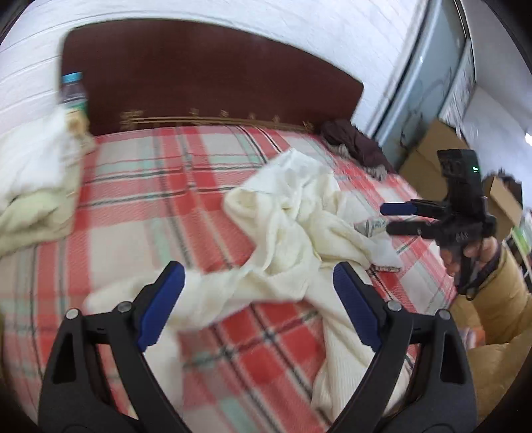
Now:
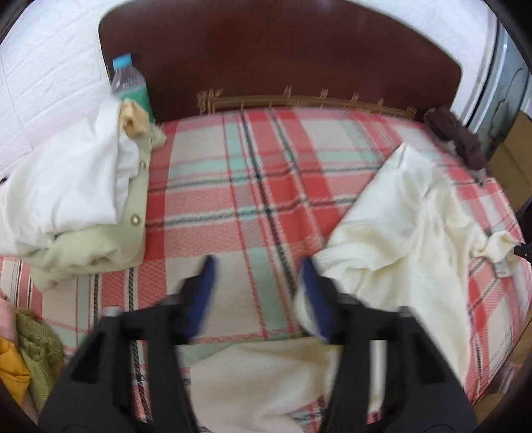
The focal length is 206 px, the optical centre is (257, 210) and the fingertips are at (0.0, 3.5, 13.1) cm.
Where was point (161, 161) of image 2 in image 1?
[90, 162]
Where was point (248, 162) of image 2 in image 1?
[154, 163]
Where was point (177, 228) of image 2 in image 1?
[98, 208]
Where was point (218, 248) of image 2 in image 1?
[127, 220]
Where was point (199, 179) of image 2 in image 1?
[117, 174]
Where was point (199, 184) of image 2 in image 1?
[116, 178]
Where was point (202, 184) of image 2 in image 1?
[119, 178]
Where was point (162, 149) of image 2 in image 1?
[91, 154]
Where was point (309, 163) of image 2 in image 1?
[202, 163]
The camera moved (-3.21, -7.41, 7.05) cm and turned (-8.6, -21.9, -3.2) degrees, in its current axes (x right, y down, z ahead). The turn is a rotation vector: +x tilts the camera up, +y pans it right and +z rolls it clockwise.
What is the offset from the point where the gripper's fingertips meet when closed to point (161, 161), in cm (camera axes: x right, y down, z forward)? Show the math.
Match in image 1: (90, 162)
Lens distortion: too large to triangulate
Depth by eye ≈ 28.5 cm
Right of the camera ≈ -14.9 cm
Down from the camera ≈ -7.6 cm
Offset = (right, down, depth) - fingertips = (-14.9, -7.6, 28.5) - (0.0, 3.5, 13.1) = (-14.9, -11.1, 15.4) cm
Between the fingers? no
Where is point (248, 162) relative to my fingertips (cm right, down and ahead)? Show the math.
Match in image 1: (154, 163)
Lens distortion: too large to triangulate
Depth by eye ≈ 28.4 cm
Right of the camera = (x - centre x) · depth / focal length = (248 - 257) · 28.4 / 206 = -1.2 cm
Down from the camera = (y - centre y) · depth / focal length = (162 - 210) · 28.4 / 206 = -6.6 cm
Offset = (right, down, depth) - fingertips = (-1.2, -6.6, 28.4) - (0.0, 3.5, 13.1) = (-1.2, -10.1, 15.3) cm
Between the fingers? no
